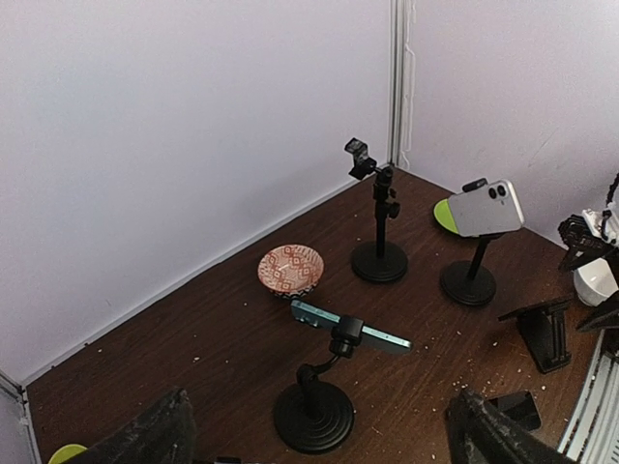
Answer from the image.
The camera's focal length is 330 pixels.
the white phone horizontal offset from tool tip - Right: 23.5 cm
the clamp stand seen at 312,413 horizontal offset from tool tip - Left: 1.0 cm
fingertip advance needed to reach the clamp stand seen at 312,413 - 20.0 cm
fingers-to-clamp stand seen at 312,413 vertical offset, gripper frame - Down: 28.0 cm
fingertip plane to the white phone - 33.9 cm
